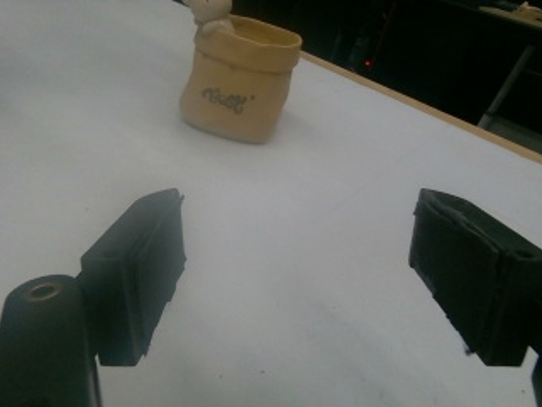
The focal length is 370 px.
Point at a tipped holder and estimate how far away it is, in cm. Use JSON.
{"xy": [239, 80], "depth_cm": 25.9}
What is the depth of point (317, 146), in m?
0.310
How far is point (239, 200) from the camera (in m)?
0.231
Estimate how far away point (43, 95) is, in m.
0.284
